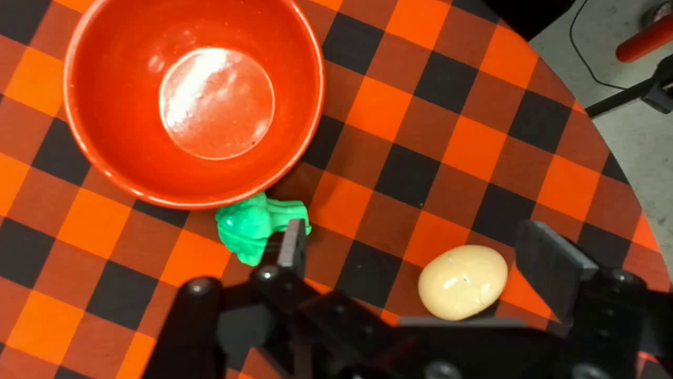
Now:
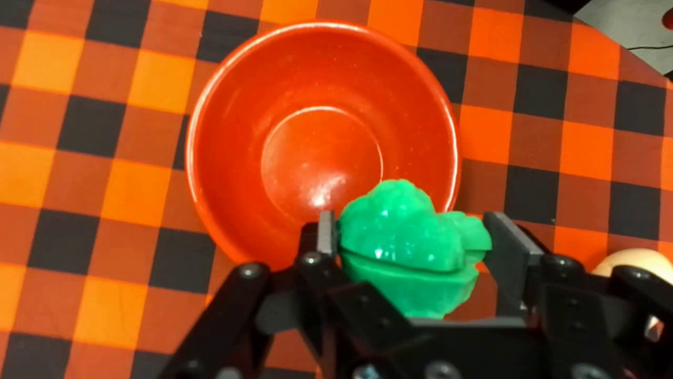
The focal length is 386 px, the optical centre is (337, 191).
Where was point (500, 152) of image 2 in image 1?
[389, 129]
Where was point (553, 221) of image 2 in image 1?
[421, 205]
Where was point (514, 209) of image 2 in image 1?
[386, 184]
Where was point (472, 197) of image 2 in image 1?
[350, 163]
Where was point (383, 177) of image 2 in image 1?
[269, 125]
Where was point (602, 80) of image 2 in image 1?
[510, 86]
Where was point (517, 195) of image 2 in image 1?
[393, 173]
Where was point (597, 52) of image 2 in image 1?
[513, 58]
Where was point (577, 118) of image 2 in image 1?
[474, 116]
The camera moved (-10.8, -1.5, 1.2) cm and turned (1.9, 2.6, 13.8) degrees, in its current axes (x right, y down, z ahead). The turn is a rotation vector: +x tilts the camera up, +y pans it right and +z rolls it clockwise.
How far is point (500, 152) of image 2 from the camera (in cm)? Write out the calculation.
Same point in image 1: (389, 129)
Lens distortion: small
With the camera's turn undone = (389, 129) rotated by (-1.9, -2.6, -13.8) degrees = (357, 134)
Disparity in x = 357 − 500 = -143 px
Pixels from centre = 357 − 337 = 20 px
Depth = (focal length × move right − pixels from centre × move ahead) ÷ disparity = (386 × (-10.8) − 20 × 1.2) ÷ (-143) = (-4168.8 − 24) ÷ (-143) = -4192.8 ÷ (-143) = 29.3 cm
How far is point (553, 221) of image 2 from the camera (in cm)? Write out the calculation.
Same point in image 1: (421, 205)
Lens distortion: small
With the camera's turn undone = (421, 205) rotated by (-1.9, -2.6, -13.8) degrees = (405, 199)
Disparity in x = 405 − 553 = -148 px
Pixels from centre = 405 − 337 = 68 px
Depth = (focal length × move right − pixels from centre × move ahead) ÷ disparity = (386 × (-10.8) − 68 × 1.2) ÷ (-148) = (-4168.8 − 81.6) ÷ (-148) = -4250.4 ÷ (-148) = 28.7 cm
